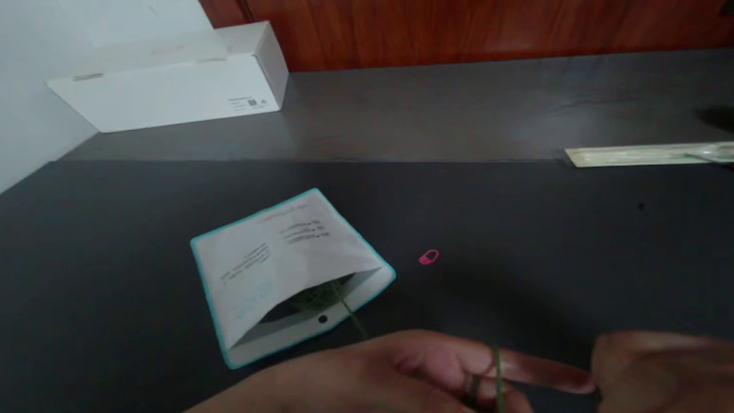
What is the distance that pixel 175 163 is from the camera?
1.547 feet

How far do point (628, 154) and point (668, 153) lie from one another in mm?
40

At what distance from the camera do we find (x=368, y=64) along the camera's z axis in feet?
2.23

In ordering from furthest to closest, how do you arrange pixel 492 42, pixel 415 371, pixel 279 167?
pixel 492 42 > pixel 279 167 > pixel 415 371

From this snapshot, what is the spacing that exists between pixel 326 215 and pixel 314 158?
0.16 m

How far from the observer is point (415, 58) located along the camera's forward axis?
0.66m

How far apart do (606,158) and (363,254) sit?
0.32 m

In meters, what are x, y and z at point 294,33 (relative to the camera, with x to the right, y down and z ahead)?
(-0.152, -0.478, 0.634)

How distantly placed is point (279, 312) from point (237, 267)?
0.258ft

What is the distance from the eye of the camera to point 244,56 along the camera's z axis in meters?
0.46

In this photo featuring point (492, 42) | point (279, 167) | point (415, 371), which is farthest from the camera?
point (492, 42)

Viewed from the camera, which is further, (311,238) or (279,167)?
(279,167)

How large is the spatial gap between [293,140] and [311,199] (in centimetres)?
18.6

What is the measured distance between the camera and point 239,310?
0.834 ft

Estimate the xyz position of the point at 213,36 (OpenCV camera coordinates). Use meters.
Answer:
(-0.282, -0.414, 0.558)

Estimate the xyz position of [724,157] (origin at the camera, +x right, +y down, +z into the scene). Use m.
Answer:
(0.394, -0.073, 0.350)

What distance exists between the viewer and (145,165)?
0.47 meters

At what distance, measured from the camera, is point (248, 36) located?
52.7cm

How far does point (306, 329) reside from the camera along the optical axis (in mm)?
259

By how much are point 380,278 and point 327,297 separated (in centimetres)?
4.6

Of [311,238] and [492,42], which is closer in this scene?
[311,238]

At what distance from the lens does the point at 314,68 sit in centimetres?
70.3
